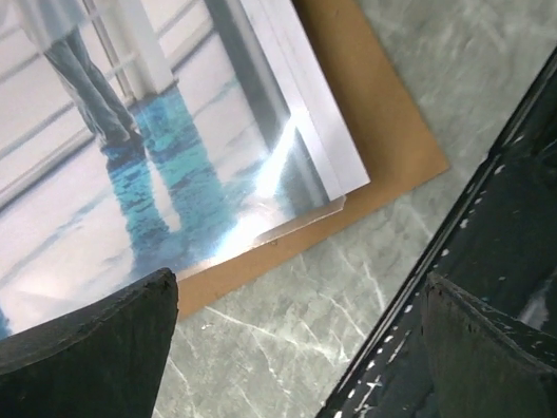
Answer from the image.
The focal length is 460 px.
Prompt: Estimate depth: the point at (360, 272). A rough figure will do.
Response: 28 centimetres

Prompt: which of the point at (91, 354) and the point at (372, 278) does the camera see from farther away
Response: the point at (372, 278)

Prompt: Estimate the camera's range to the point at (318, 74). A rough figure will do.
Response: 27 centimetres

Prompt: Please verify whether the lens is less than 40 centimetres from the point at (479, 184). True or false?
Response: true

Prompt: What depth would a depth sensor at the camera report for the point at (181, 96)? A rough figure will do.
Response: 29 centimetres

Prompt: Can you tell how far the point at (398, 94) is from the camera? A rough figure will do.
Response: 27 centimetres

